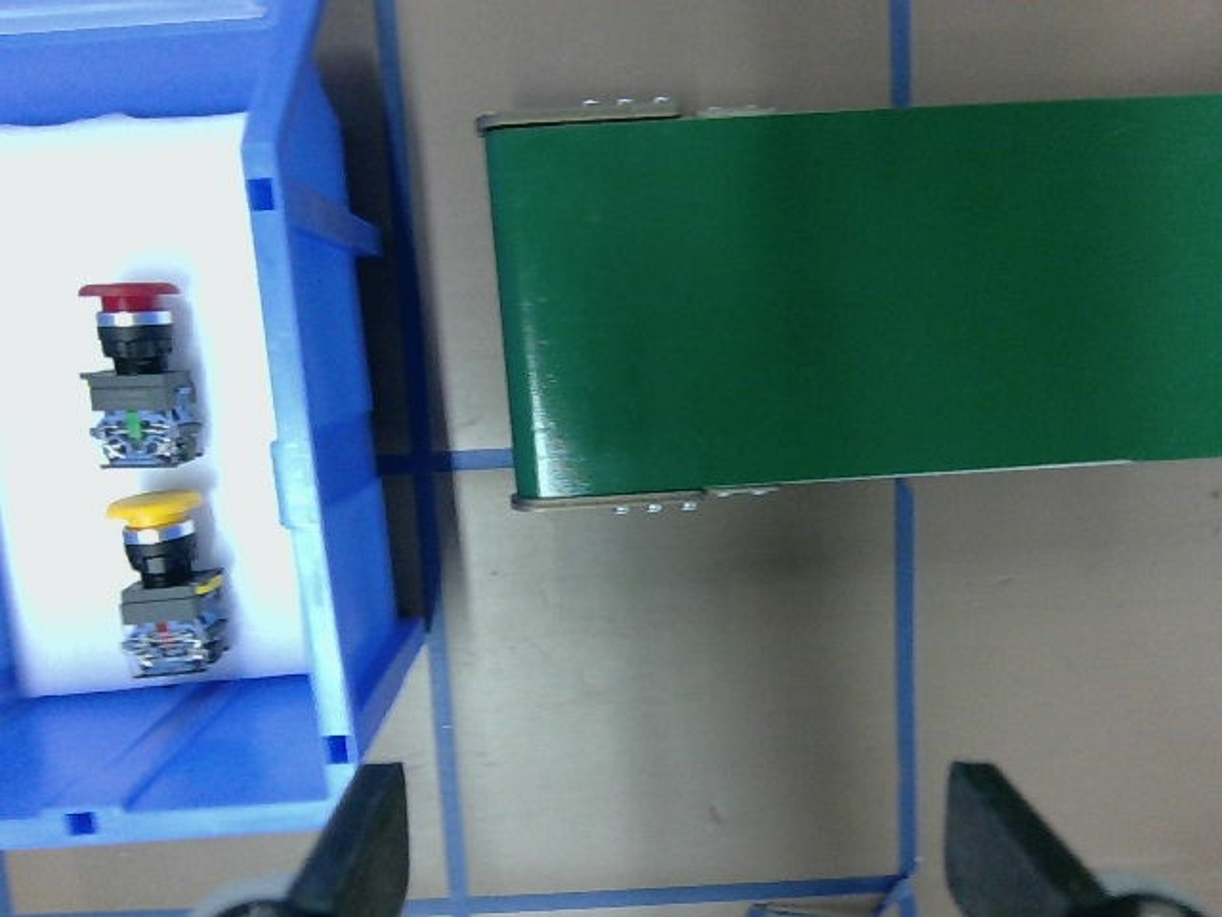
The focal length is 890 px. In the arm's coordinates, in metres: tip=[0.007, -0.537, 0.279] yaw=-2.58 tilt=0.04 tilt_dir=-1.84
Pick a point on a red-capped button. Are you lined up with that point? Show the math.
Red-capped button: at (121, 297)
Spot straight below the gripper: (628, 527)
Error right in the picture ≈ -0.205 m
Error up in the picture ≈ 0.111 m
Picture right, in the arm's axes = (cos(yaw), sin(yaw)) = (cos(-2.58), sin(-2.58)) = (-0.846, -0.533)
Picture up, in the arm's axes = (-sin(yaw), cos(yaw)) = (0.533, -0.846)
Move = error right × picture right + error up × picture up = -0.205 × (-0.846, -0.533) + 0.111 × (0.533, -0.846) = (0.233, 0.015) m
Goal = tip + move = (0.007, -0.537) + (0.233, 0.015) = (0.240, -0.522) m
Length of the move = √(0.233² + 0.015²) = 0.233 m
Lined up (within 0.02 m)? 0.233 ≥ 0.02, so no
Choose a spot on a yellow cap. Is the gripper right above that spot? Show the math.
Yellow cap: at (163, 507)
Spot straight below the gripper: (628, 527)
Error right in the picture ≈ -0.201 m
Error up in the picture ≈ 0.024 m
Picture right, in the arm's axes = (cos(yaw), sin(yaw)) = (cos(-2.58), sin(-2.58)) = (-0.846, -0.533)
Picture up, in the arm's axes = (-sin(yaw), cos(yaw)) = (0.533, -0.846)
Move = error right × picture right + error up × picture up = -0.201 × (-0.846, -0.533) + 0.024 × (0.533, -0.846) = (0.183, 0.087) m
Goal = tip + move = (0.007, -0.537) + (0.183, 0.087) = (0.190, -0.450) m
Length of the move = √(0.183² + 0.087²) = 0.203 m
Lined up (within 0.02 m)? 0.203 ≥ 0.02, so no
